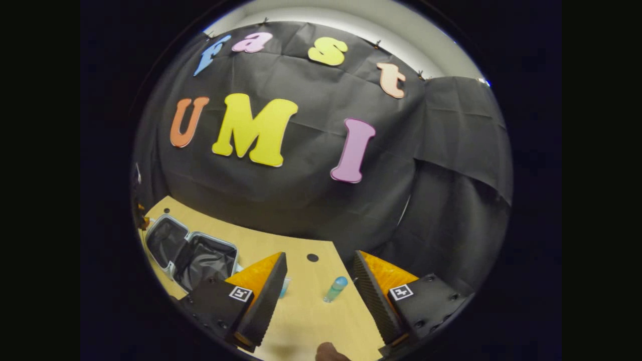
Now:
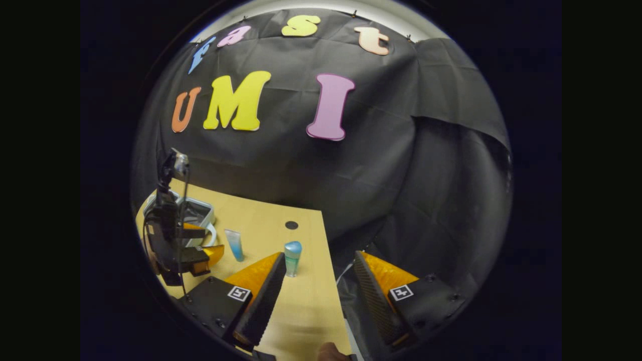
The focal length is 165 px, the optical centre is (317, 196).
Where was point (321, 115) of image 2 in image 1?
[345, 160]
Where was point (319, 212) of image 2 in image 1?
[331, 243]
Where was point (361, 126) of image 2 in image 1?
[374, 168]
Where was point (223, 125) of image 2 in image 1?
[239, 154]
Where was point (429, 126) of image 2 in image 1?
[427, 167]
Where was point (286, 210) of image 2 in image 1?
[303, 242]
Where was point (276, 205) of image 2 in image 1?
[292, 238]
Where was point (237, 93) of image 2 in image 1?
[257, 120]
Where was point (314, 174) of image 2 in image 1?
[328, 211]
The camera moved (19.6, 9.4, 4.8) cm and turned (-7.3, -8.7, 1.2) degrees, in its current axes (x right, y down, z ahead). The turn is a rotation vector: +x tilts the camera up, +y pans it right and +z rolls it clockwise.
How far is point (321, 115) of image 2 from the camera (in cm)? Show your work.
Same point in image 1: (345, 160)
Lens distortion: too large to triangulate
Depth by eye ≈ 62.1 cm
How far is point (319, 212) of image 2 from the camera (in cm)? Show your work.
Same point in image 1: (331, 243)
Lens distortion: too large to triangulate
Depth by eye ≈ 83.0 cm
